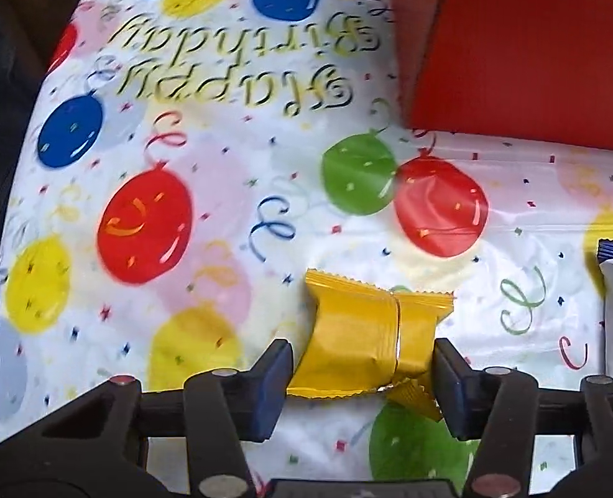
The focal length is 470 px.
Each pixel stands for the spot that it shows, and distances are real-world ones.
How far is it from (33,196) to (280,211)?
12.4 centimetres

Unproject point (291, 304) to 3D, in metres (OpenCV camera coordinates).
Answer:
(-0.006, 0.022, 0.179)

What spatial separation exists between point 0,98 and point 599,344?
0.479 metres

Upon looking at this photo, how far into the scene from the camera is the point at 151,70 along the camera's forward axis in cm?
22.6

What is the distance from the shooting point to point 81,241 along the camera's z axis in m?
0.191

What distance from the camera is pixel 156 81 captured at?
0.720ft

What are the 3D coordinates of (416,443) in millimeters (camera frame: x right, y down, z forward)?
(39, 73, 159)

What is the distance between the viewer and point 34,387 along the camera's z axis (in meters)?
0.168

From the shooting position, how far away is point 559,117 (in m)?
0.185

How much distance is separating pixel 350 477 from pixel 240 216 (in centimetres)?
11.3

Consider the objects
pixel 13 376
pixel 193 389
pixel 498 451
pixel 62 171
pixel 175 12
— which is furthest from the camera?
pixel 175 12

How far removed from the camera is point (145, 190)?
0.199m

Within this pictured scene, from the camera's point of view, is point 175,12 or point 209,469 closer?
point 209,469

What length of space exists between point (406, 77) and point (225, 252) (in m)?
0.111

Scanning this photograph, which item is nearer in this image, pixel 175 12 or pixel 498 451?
pixel 498 451

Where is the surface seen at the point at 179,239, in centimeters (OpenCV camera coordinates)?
(-5.3, -0.4, 19.0)

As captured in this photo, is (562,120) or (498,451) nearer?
(498,451)

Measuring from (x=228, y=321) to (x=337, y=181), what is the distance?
75mm

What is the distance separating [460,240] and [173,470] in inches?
5.80

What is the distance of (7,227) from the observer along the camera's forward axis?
19.4 cm

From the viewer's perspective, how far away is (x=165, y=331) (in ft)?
0.578

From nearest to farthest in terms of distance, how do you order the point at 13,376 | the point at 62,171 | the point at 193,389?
1. the point at 193,389
2. the point at 13,376
3. the point at 62,171

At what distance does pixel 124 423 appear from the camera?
82mm
